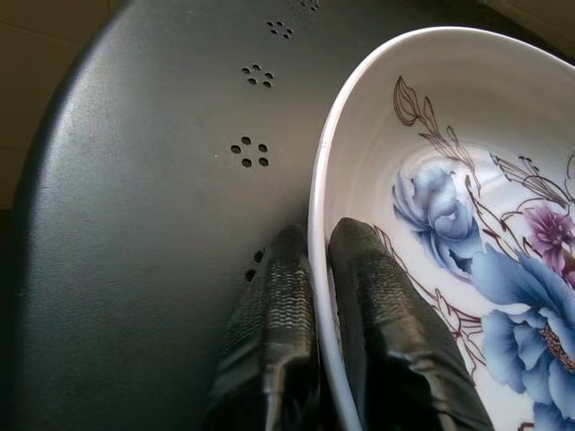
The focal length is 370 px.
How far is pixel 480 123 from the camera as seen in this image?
0.154 metres

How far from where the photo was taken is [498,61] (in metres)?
0.140

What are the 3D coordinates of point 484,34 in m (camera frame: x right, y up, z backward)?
(0.071, 0.063, -0.130)

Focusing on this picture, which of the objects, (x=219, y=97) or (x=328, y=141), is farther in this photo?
(x=219, y=97)

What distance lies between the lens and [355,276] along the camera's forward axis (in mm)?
70

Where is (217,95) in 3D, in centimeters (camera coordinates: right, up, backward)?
(-3.0, 4.8, -15.5)

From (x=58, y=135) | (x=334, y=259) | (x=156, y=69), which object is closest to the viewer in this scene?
(x=334, y=259)

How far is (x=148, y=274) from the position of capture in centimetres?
10.4

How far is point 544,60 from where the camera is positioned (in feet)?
0.458

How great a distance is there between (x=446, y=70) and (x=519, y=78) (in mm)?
35

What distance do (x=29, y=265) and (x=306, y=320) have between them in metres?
0.077

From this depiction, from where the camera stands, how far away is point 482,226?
0.140m

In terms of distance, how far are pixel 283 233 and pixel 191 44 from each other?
0.118 metres

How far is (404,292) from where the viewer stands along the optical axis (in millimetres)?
65

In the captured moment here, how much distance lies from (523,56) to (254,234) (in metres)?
0.122

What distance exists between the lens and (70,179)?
0.359 feet

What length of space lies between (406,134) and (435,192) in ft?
0.082

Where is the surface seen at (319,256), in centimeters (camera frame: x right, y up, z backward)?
(0.7, -1.0, -7.6)

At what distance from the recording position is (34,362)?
84 millimetres

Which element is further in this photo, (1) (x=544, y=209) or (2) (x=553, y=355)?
(1) (x=544, y=209)

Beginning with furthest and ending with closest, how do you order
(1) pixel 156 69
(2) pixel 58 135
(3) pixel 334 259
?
(1) pixel 156 69 → (2) pixel 58 135 → (3) pixel 334 259

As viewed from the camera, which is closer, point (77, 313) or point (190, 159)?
point (77, 313)

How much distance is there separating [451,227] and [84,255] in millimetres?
121
